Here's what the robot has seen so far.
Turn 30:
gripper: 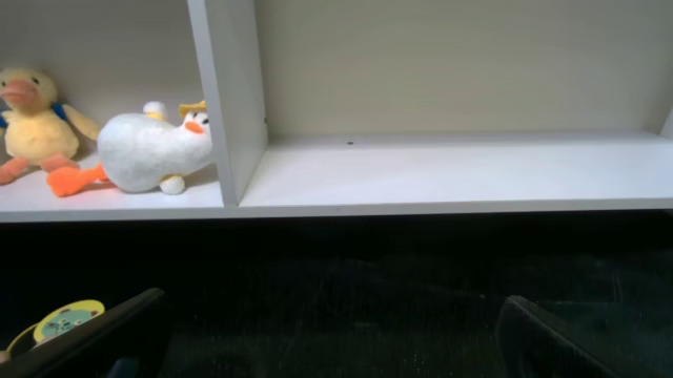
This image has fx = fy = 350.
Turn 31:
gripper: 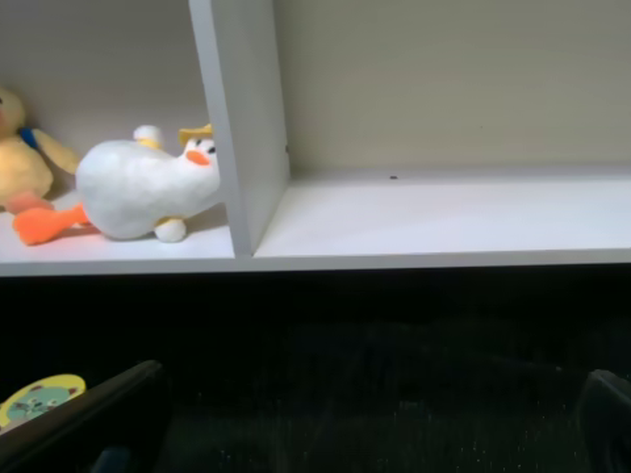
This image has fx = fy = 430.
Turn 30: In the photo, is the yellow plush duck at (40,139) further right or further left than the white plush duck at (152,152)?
left
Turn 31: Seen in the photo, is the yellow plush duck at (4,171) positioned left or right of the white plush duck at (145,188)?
left
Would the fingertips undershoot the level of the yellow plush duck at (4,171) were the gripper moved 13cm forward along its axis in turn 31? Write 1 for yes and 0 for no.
1
